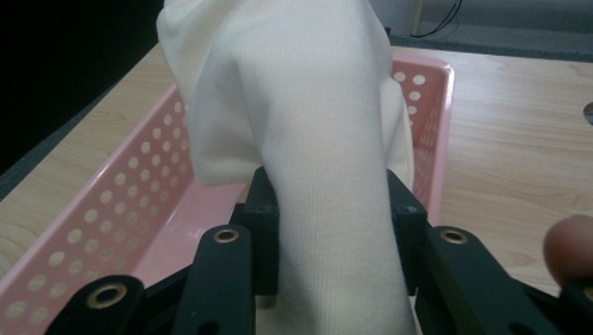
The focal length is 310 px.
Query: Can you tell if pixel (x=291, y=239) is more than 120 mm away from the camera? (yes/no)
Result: No
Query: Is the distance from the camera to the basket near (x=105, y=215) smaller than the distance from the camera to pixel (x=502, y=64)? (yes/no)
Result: Yes
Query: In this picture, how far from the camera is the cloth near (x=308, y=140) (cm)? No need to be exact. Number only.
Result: 7
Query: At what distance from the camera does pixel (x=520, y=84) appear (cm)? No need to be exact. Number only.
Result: 32
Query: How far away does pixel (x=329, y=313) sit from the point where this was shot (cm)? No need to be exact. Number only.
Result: 6
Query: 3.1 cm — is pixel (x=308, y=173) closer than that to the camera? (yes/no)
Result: No
